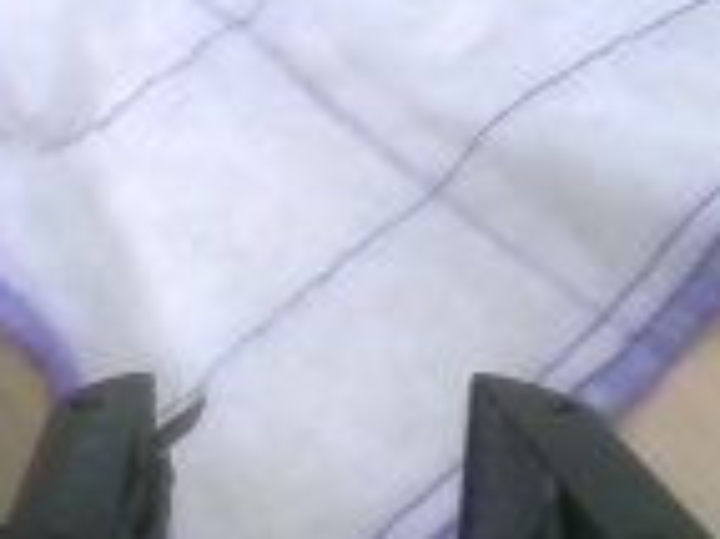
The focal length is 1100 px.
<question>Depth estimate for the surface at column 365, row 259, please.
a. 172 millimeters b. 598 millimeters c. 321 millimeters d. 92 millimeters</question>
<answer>a</answer>
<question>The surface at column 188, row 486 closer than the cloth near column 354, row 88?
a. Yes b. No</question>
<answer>a</answer>
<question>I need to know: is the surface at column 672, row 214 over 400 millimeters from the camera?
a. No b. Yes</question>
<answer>a</answer>
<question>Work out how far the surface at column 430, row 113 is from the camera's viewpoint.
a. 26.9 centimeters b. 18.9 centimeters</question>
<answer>b</answer>
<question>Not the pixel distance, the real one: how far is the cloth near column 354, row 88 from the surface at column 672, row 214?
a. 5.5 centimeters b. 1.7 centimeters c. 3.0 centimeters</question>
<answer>a</answer>
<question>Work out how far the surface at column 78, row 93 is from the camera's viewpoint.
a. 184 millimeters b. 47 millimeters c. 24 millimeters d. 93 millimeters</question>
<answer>a</answer>
